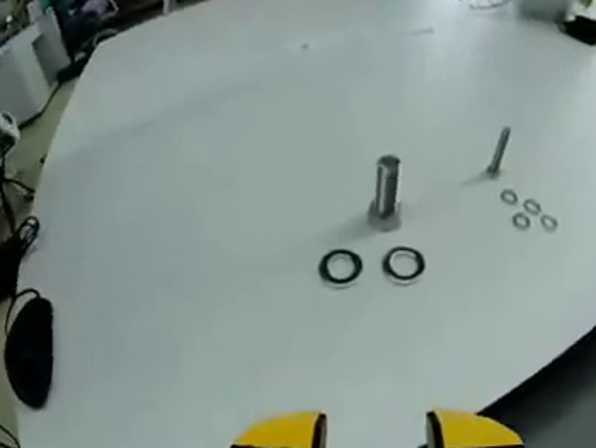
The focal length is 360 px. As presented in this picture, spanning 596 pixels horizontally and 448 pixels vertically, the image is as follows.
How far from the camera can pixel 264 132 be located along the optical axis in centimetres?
43.2

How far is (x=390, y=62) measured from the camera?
1.713ft

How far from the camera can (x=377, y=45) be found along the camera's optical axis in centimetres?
57.0

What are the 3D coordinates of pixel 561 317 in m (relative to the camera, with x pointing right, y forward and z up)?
(0.214, 0.232, -0.076)

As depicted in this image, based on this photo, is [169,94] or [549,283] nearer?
[549,283]

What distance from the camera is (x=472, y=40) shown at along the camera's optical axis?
1.899 feet

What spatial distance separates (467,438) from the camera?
0.073 m

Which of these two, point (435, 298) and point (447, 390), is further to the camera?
point (435, 298)

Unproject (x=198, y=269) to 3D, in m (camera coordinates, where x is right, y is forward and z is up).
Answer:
(-0.092, 0.319, -0.040)

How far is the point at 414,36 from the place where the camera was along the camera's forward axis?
593mm

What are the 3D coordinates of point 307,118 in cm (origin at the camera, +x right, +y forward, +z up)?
(0.9, 44.0, 13.2)

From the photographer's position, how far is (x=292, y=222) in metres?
0.336

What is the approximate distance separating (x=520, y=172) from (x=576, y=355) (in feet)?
0.689

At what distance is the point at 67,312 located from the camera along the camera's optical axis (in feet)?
1.024

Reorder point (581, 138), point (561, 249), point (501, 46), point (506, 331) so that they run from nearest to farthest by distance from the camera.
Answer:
point (506, 331) → point (561, 249) → point (581, 138) → point (501, 46)

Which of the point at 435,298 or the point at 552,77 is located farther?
the point at 552,77

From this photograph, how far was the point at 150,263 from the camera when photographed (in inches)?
13.08

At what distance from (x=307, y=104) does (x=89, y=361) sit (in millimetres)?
391

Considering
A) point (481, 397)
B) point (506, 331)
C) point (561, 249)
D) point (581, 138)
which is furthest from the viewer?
point (581, 138)

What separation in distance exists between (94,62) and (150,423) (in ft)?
3.053

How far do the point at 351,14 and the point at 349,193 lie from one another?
1.832 feet

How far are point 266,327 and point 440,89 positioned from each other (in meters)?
0.397

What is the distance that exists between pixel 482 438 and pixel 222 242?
0.952 ft
